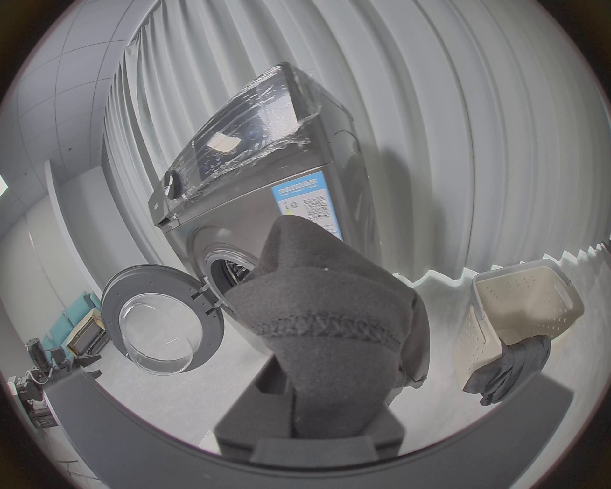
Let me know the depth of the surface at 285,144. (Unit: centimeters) about 15.4 cm
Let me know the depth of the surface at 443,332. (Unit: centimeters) about 52.2 cm
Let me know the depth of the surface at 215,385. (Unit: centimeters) about 62.1 cm
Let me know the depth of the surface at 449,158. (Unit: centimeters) about 47.6 cm
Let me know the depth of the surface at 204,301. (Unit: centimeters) about 48.2 cm
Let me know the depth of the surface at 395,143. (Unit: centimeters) about 52.4 cm
